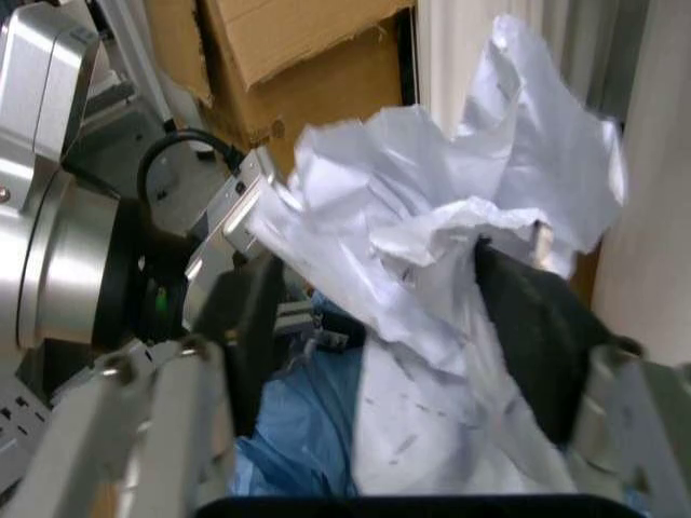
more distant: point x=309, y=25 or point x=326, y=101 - point x=326, y=101
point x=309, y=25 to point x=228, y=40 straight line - 5.0 in
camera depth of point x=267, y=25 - 20.6 in
